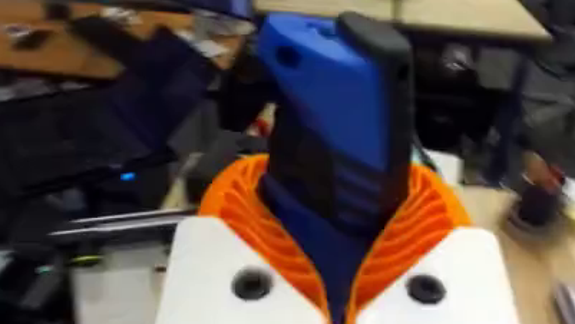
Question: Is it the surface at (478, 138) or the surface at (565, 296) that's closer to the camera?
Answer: The surface at (565, 296).

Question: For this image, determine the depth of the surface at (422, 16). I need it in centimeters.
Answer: Approx. 230.8cm.

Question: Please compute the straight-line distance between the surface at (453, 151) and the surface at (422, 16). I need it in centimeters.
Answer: Approx. 71.4cm.

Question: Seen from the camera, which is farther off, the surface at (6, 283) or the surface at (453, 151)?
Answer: The surface at (453, 151).

